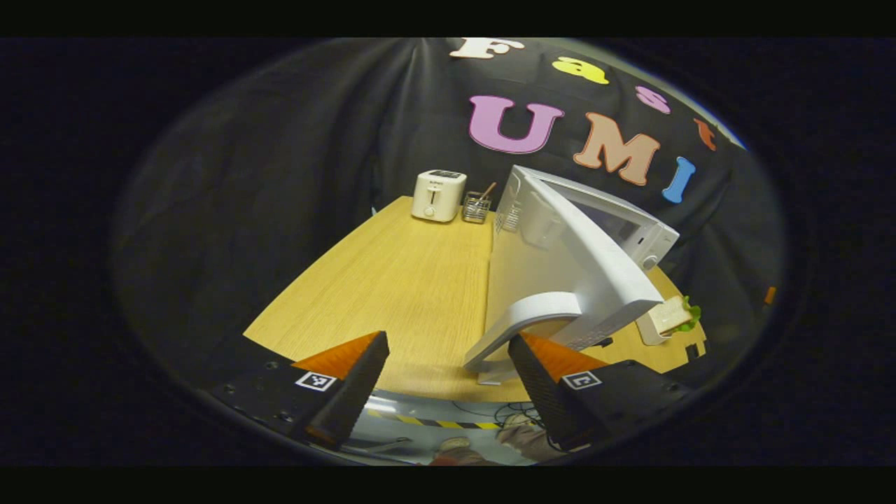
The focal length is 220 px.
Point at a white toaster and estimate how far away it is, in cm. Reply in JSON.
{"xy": [439, 184], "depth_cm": 55.2}
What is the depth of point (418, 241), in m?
0.525
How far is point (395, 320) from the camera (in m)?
0.320
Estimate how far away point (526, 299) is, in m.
0.130
